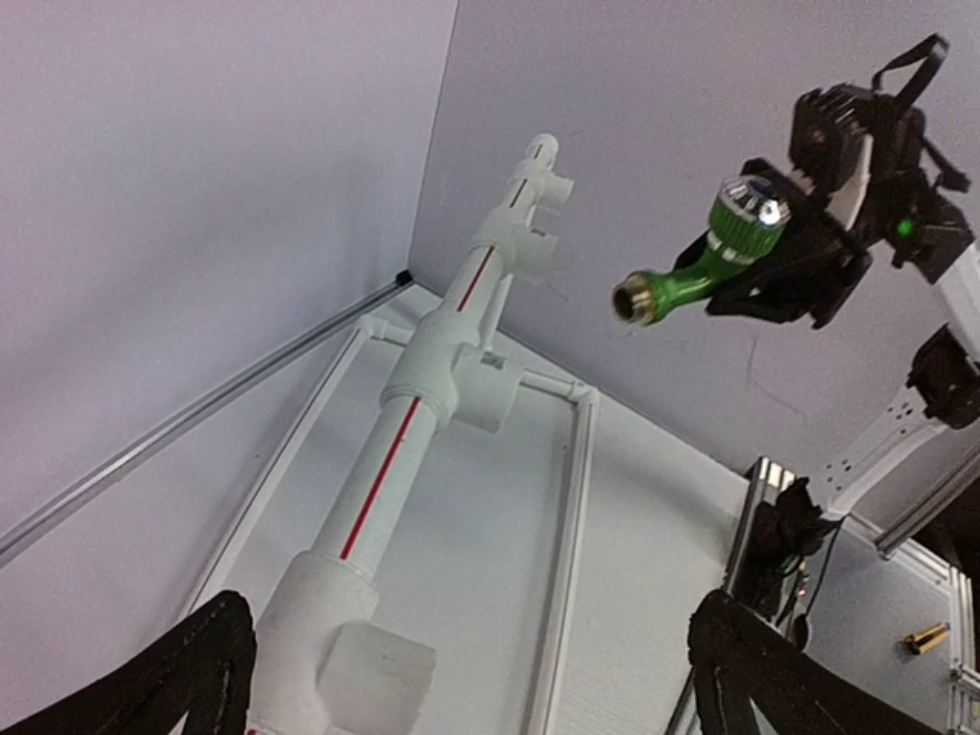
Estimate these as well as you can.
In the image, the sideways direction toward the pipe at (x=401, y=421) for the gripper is left.
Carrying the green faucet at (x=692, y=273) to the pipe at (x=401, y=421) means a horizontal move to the left in the frame.
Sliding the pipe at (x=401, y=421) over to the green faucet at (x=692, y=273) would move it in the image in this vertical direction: up.
